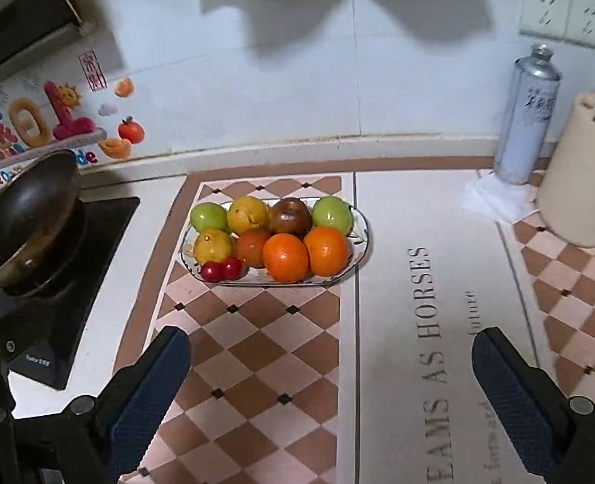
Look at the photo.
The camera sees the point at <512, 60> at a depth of 449 millimeters.
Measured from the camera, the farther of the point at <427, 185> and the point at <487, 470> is the point at <427, 185>.
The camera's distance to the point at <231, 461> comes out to 343 millimeters.
